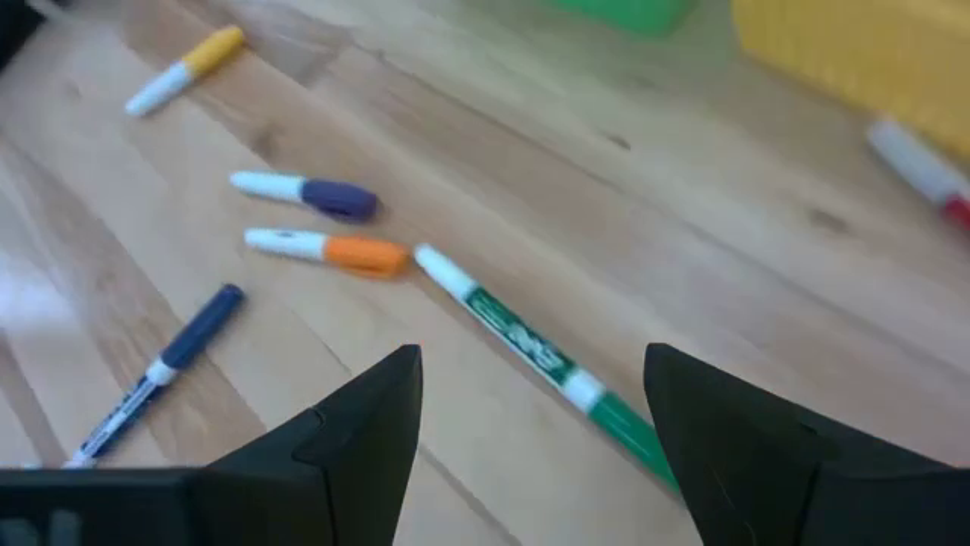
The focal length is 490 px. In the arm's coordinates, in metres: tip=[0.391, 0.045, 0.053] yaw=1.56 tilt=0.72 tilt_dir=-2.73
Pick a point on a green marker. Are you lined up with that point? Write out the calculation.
Green marker: at (540, 357)
Going straight down, the gripper lands at: (577, 378)
Gap right in the picture: about -0.013 m
Gap up in the picture: about 0.008 m
Picture right, in the arm's axes = (cos(yaw), sin(yaw)) = (cos(1.56), sin(1.56)) = (0.011, 1.000)
Picture up, in the arm's axes = (-sin(yaw), cos(yaw)) = (-1.000, 0.011)
Move = gap right * picture right + gap up * picture up = -0.013 * (0.011, 1.000) + 0.008 * (-1.000, 0.011) = (-0.008, -0.013) m
Target = tip + move = (0.391, 0.045) + (-0.008, -0.013) = (0.383, 0.032) m
Distance to move = sqrt((-0.008)^2 + (-0.013)^2) = 0.015 m
Lined up (within 0.02 m)? 0.015 < 0.02, so yes
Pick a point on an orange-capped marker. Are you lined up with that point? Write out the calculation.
Orange-capped marker: at (328, 249)
Going straight down, the gripper lands at: (577, 378)
Gap right in the picture: about -0.104 m
Gap up in the picture: about 0.057 m
Picture right, in the arm's axes = (cos(yaw), sin(yaw)) = (cos(1.56), sin(1.56)) = (0.011, 1.000)
Picture up, in the arm's axes = (-sin(yaw), cos(yaw)) = (-1.000, 0.011)
Move = gap right * picture right + gap up * picture up = -0.104 * (0.011, 1.000) + 0.057 * (-1.000, 0.011) = (-0.058, -0.103) m
Target = tip + move = (0.391, 0.045) + (-0.058, -0.103) = (0.333, -0.058) m
Distance to move = sqrt((-0.058)^2 + (-0.103)^2) = 0.118 m
Lined up (within 0.02 m)? 0.118 >= 0.02, so no
